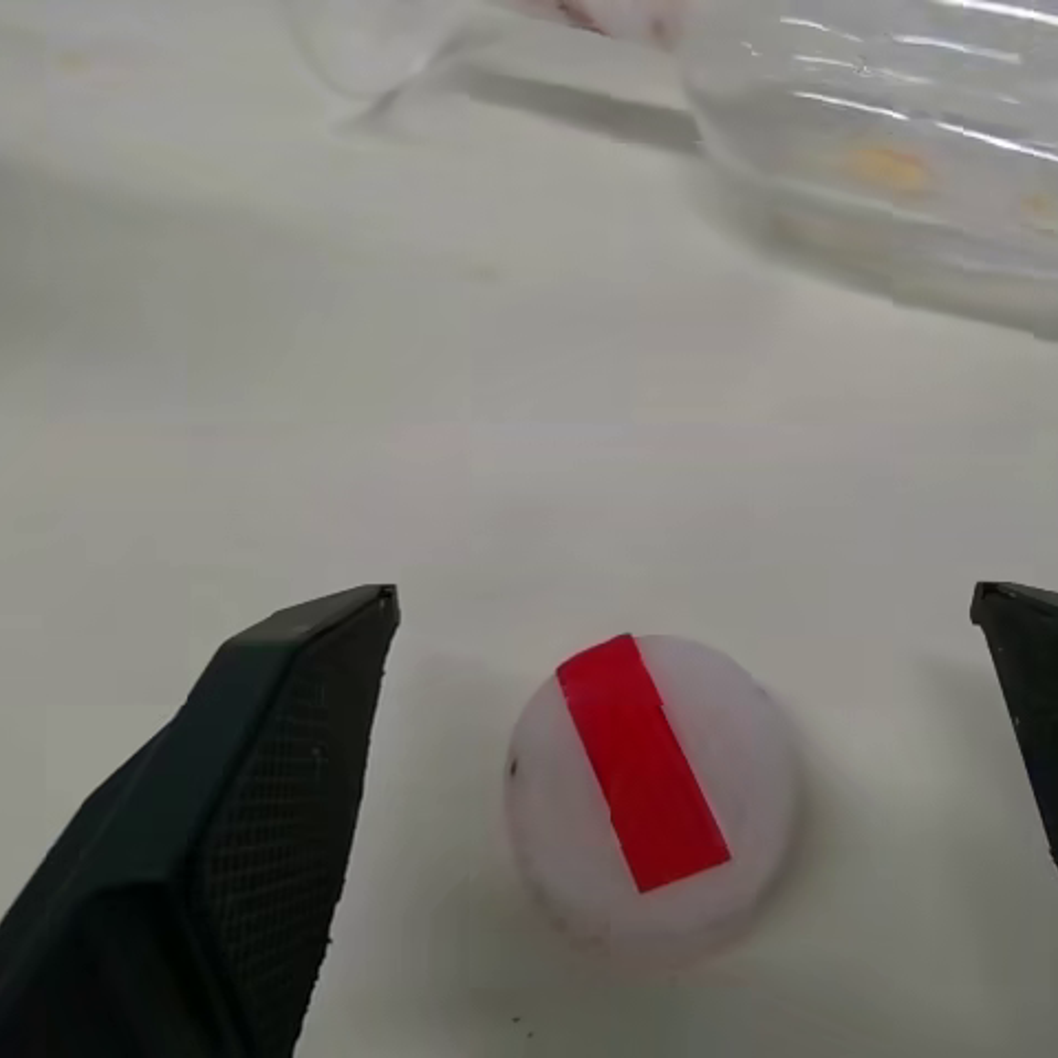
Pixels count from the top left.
**Question:** Camera-to-red-and-white cap at (649,794) range?
a. 10 cm
b. 5 cm
**Answer:** a. 10 cm

**Question:** the red-and-white cap at (649,794) how wide
a. 14 cm
b. 7 cm
c. 29 cm
d. 3 cm
**Answer:** d. 3 cm

